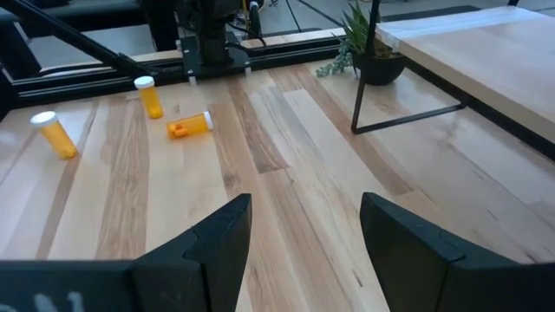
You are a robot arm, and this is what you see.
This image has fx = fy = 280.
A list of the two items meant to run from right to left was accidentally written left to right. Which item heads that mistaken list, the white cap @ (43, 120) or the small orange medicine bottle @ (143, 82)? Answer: The white cap
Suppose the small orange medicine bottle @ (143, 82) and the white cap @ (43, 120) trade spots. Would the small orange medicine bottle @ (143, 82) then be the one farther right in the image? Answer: No
